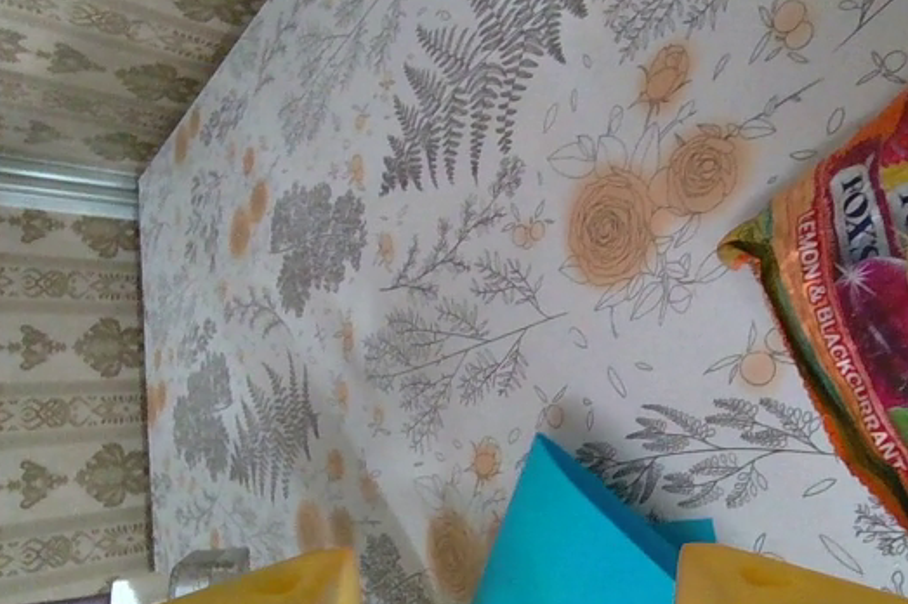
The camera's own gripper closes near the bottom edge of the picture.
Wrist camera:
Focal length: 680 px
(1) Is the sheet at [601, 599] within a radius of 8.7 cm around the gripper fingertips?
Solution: nope
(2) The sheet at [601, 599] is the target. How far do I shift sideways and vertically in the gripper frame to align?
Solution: right by 3.1 cm and down by 11.4 cm
